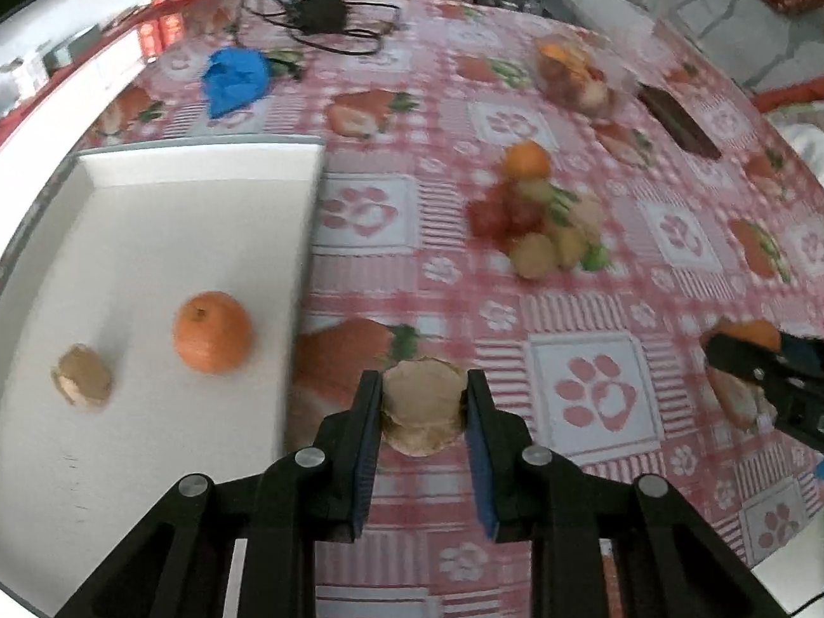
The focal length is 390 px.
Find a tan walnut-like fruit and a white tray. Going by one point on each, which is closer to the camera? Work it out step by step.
Tan walnut-like fruit: pixel (423, 408), depth ≈ 10.4 cm
White tray: pixel (132, 206), depth ≈ 21.8 cm
Compare the depths: 10.4 < 21.8
Closer to the camera: tan walnut-like fruit
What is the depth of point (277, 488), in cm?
6.5
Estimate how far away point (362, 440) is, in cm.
8.6
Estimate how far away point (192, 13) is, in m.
1.489
